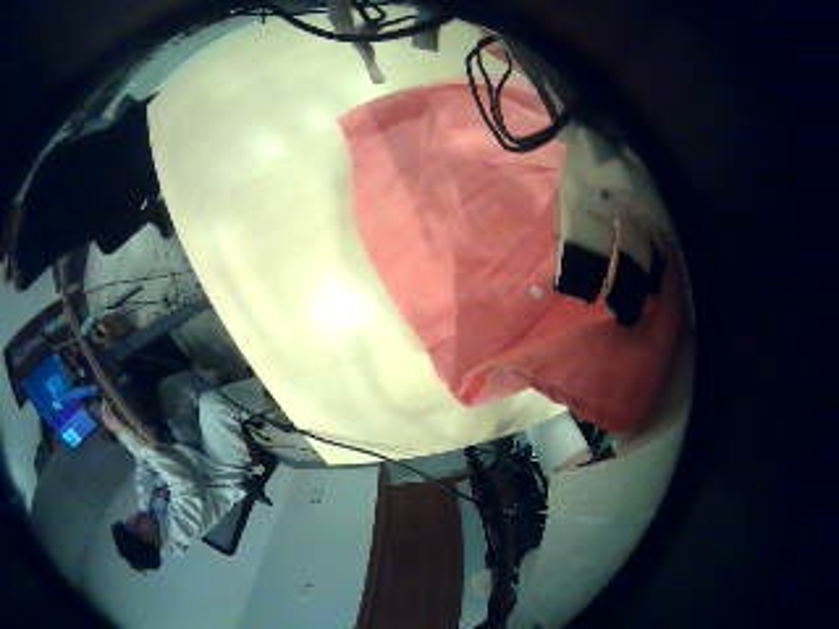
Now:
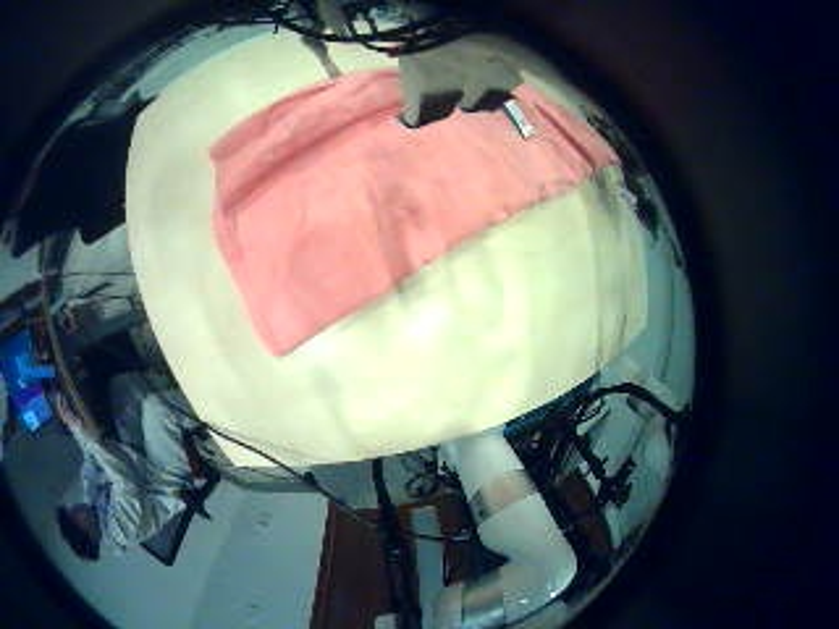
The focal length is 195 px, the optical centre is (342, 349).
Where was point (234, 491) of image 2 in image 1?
[288, 472]
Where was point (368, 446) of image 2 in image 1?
[470, 434]
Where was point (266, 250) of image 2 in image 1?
[408, 250]
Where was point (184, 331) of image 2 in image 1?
[283, 342]
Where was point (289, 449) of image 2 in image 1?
[394, 444]
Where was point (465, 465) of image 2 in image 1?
[545, 443]
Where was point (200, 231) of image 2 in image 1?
[300, 223]
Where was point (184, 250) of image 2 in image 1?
[277, 247]
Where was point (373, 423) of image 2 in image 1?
[481, 414]
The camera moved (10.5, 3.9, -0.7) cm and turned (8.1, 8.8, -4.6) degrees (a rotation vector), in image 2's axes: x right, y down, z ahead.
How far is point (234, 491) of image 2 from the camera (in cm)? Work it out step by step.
Same point in image 1: (288, 472)
Lens distortion: too large to triangulate
Estimated depth: about 147.6 cm
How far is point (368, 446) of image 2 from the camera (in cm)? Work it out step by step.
Same point in image 1: (470, 434)
Lens distortion: too large to triangulate
Estimated depth: about 25.9 cm
